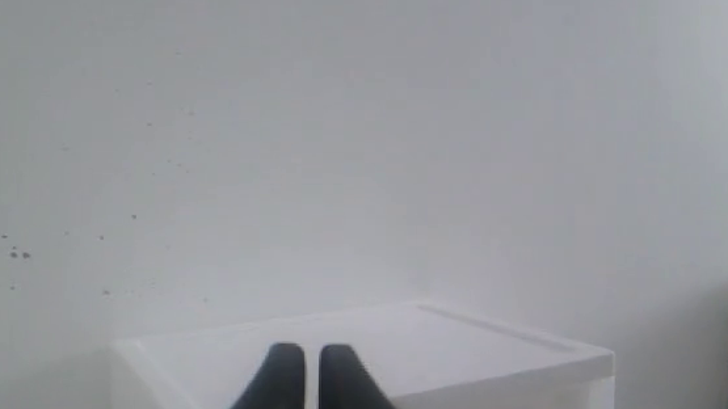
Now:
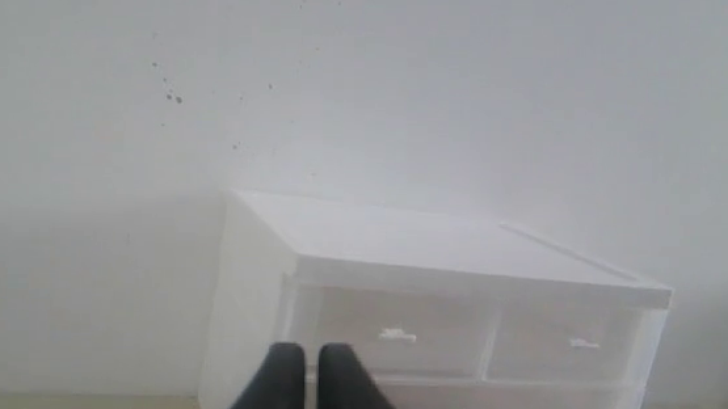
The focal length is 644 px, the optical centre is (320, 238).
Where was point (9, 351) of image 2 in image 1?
out of view
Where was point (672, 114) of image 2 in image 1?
[560, 156]
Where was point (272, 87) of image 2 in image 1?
[136, 217]
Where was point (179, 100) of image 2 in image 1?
[26, 255]
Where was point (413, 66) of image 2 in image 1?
[289, 162]
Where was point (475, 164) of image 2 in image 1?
[378, 249]
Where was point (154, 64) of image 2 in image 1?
out of view
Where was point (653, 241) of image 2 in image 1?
[575, 285]
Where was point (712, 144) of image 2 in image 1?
[606, 177]
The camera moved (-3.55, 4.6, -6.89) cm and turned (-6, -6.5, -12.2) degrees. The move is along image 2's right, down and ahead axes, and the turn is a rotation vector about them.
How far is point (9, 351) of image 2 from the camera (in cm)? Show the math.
Same point in image 1: out of view, so can't triangulate
Depth by eye ≈ 63.2 cm
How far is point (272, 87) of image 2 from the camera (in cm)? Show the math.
Same point in image 1: (136, 217)
Lens distortion: small
Without the rotation = (136, 217) rotated by (6, 6.5, 12.2) degrees = (226, 120)
Parallax in x = 226 - 272 = -46 px
Pixels from centre = 226 - 320 = -94 px
Depth = (focal length × move right - pixels from centre × move ahead) / parallax = (644 × (-3.55) - (-94) × (-6.89)) / (-46) = (-2286.2 - 647.66) / (-46) = -2933.86 / (-46) = 63.8 cm
